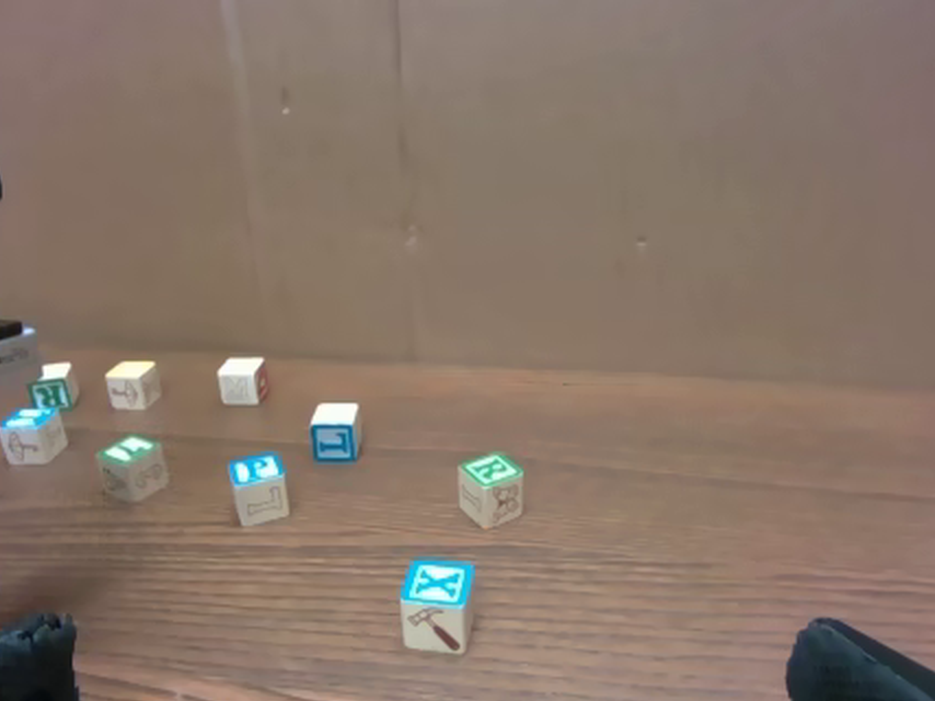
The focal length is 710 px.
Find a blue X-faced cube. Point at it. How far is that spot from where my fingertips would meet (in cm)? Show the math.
Where the fingertips would meet: pixel (449, 652), depth ~ 9.5 cm
Blue X-faced cube: pixel (439, 603), depth ~ 32.2 cm
Forward = object depth - fingertip depth = 32.2 - 9.5 = 22.7 cm
Right of the fingertips ~ -0.5 cm
Down from the fingertips ~ 6.1 cm
Straight-line distance = sqrt(forward**2 + right**2 + down**2) = sqrt(22.7**2 + (-0.5)**2 + 6.1**2) = 23.5 cm
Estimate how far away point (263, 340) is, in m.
0.679
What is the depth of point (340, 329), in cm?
65.6
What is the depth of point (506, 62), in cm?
53.1
